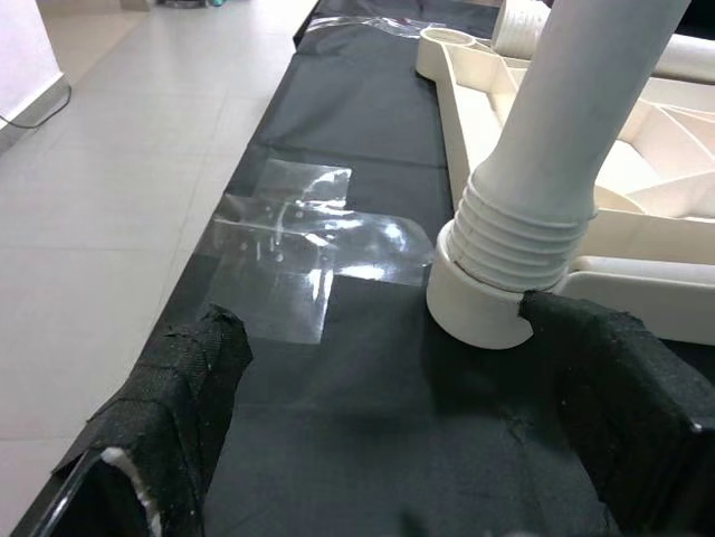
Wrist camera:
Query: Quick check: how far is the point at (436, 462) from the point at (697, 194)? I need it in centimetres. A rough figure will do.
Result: 25 cm
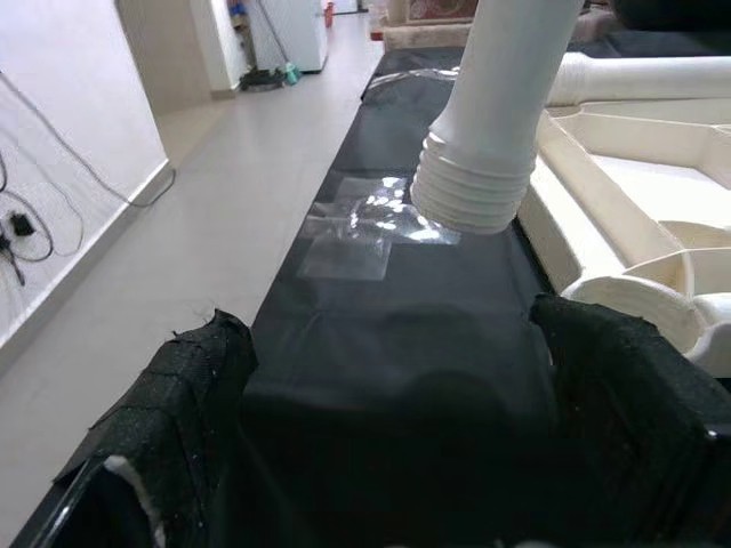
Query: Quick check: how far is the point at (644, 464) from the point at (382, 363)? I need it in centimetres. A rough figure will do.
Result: 16 cm
